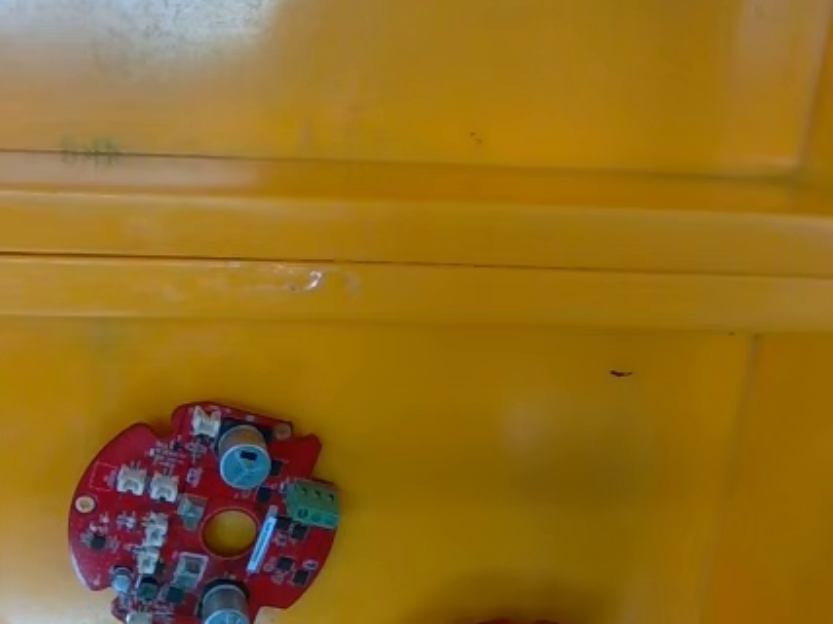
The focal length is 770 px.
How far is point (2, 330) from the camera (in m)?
0.249
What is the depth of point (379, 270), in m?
0.187
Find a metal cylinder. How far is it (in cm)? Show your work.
Location: (223, 611)
Opposite edges: (201, 617), (246, 613)
Span in the image = √((246 - 201)² + (617 - 613)²) = 45 px
Real span ≈ 1.5 cm
Depth = focal length · real span / span in the image = 770 · 1.5 / 45 = 25.7 cm
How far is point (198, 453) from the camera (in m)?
0.255
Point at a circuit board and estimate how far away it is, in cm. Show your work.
Location: (145, 515)
Opposite edges: (72, 560), (321, 481)
Span in the image = √((321 - 72)² + (560 - 481)²) = 261 px
Real span ≈ 8.9 cm
Depth = focal length · real span / span in the image = 770 · 8.9 / 261 = 26.3 cm
